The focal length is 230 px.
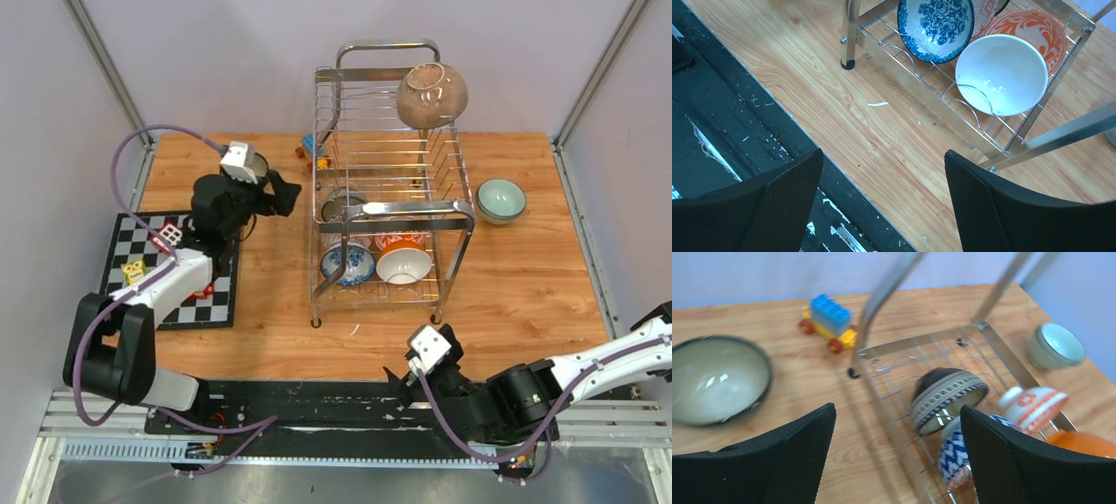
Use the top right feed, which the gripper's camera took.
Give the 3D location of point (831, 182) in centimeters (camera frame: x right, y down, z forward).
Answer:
(-8.1, 7.7, 30.2)

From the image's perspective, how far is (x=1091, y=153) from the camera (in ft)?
1.317

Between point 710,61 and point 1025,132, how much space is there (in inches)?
18.33

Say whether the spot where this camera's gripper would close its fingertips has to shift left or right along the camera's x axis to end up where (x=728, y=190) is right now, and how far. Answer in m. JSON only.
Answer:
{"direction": "left", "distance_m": 0.053}

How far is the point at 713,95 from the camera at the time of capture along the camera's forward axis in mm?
311

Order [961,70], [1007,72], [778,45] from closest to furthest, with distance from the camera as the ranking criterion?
[1007,72] → [961,70] → [778,45]

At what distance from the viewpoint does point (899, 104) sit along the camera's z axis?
363mm

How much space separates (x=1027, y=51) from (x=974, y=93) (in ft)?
0.318

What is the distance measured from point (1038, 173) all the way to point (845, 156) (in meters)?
0.310

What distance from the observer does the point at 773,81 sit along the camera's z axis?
33.7 centimetres

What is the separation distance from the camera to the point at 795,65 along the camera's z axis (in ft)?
1.162

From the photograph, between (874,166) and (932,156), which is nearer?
(874,166)

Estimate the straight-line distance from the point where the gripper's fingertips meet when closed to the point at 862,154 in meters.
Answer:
0.177

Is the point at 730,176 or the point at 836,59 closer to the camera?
the point at 730,176

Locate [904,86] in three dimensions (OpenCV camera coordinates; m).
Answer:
(0.021, -0.063, 0.378)

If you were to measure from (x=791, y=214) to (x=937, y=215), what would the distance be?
24.7cm

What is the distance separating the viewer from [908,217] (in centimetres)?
30.1

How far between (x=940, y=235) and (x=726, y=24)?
45.7 cm

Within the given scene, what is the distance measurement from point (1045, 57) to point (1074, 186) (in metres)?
0.217

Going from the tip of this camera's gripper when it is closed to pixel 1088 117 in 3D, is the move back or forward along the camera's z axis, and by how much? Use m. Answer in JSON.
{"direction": "forward", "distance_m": 0.028}

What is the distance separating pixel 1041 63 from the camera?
25.8 centimetres

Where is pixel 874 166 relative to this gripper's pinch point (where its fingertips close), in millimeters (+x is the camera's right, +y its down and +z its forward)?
(-18, 39, 169)

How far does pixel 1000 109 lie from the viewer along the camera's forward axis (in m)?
0.328

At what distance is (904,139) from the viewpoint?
34.2 centimetres

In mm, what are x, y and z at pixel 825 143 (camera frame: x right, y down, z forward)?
(-94, 26, 317)

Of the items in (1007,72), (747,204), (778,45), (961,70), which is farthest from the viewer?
(778,45)

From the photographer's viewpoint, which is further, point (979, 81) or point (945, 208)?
point (979, 81)
